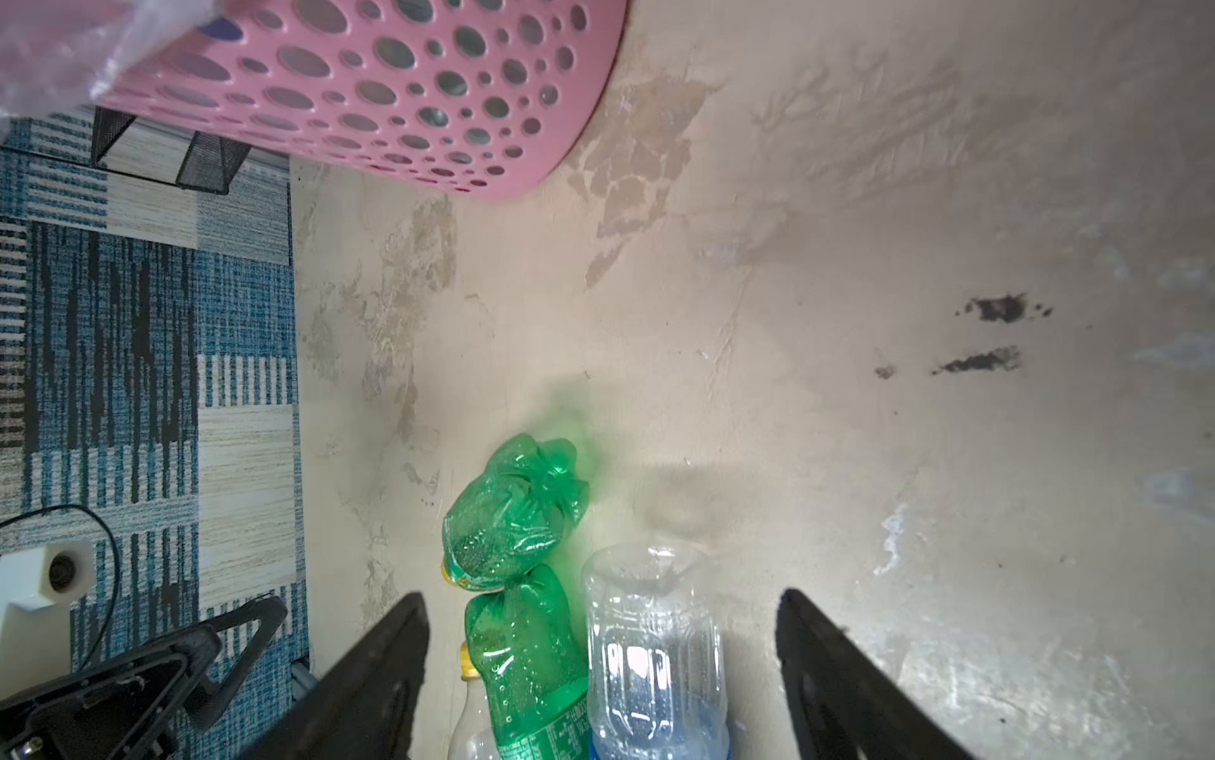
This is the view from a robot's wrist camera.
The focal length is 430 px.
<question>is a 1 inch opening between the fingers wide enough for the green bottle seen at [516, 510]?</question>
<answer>No</answer>
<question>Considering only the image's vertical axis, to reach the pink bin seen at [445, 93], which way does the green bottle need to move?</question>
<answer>up</answer>
